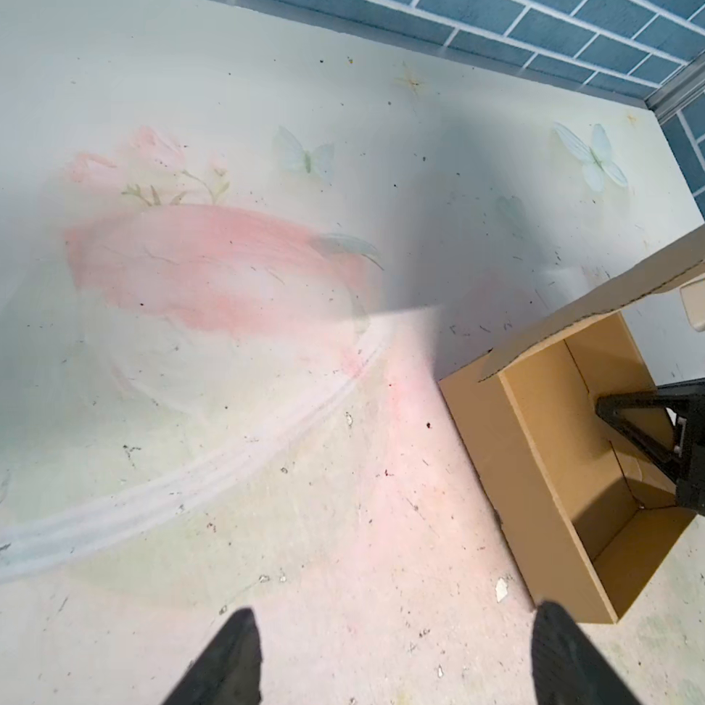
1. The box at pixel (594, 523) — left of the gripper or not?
Nope
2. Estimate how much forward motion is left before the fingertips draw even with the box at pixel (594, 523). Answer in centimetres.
19.7 centimeters
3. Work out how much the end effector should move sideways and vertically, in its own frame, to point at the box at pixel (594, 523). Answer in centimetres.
14.4 centimeters to the right, 18.7 centimeters down
